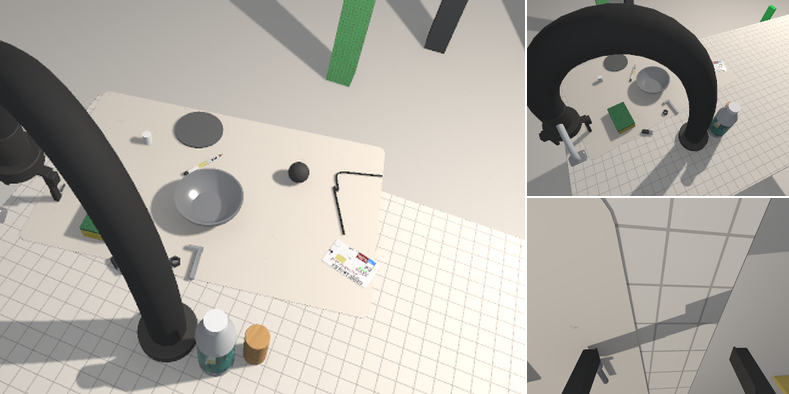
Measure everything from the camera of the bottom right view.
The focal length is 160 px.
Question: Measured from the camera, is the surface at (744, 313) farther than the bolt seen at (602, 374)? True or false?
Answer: true

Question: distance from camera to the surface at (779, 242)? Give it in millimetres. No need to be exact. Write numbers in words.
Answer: eight hundred fifty-two millimetres

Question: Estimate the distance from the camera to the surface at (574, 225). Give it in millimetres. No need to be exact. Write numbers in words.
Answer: sixty-one millimetres

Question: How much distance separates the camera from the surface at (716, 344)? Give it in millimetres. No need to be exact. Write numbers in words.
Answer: one thousand three hundred four millimetres

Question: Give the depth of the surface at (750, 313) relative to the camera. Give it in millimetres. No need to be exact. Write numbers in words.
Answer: one thousand one hundred thirty-eight millimetres

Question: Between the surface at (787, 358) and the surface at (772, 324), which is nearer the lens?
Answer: the surface at (772, 324)

